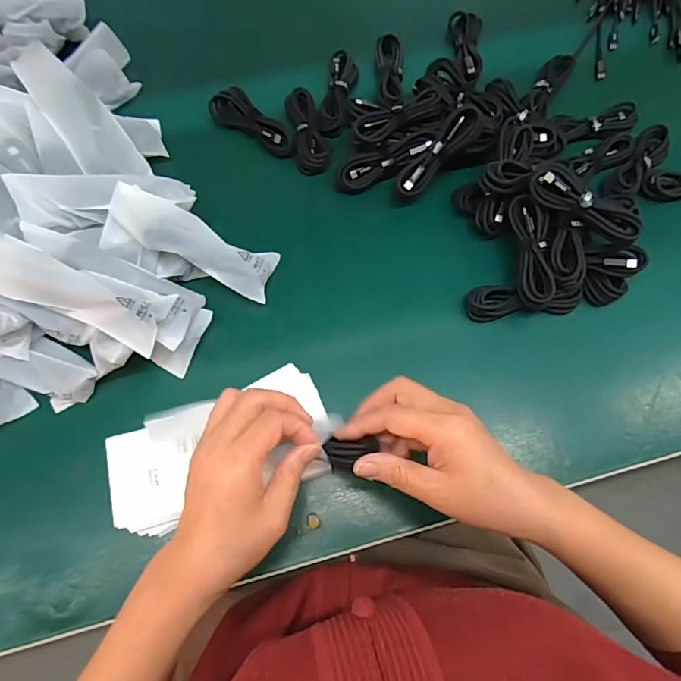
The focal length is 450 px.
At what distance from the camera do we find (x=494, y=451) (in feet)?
0.959

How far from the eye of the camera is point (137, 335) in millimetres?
359

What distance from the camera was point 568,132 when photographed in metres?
0.505

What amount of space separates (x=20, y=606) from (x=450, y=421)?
1.137 feet

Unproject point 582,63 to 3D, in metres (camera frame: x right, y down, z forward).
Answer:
(0.298, -0.342, 0.555)

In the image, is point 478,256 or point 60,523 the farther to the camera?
point 478,256

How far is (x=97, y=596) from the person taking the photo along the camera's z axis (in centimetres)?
34.6

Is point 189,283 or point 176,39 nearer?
point 189,283

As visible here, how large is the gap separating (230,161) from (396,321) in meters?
0.255

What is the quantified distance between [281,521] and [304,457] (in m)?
0.043

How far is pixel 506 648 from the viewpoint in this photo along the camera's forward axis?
0.213 metres

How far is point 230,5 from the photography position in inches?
23.27

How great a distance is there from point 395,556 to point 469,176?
0.398 m

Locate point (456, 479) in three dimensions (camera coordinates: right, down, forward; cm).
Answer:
(7.4, 8.8, 28.5)

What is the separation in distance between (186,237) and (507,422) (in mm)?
331

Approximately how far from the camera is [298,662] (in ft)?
0.715

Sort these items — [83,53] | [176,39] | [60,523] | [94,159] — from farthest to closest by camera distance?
[176,39] → [83,53] → [94,159] → [60,523]

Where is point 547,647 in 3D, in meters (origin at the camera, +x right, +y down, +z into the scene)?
(0.097, 0.143, 0.211)

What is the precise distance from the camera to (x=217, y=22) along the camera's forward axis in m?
0.582

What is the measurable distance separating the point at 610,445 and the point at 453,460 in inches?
7.92

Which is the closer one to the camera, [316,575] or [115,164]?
[316,575]

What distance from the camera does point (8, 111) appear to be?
1.311 feet

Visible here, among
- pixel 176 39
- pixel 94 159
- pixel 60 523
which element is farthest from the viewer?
pixel 176 39
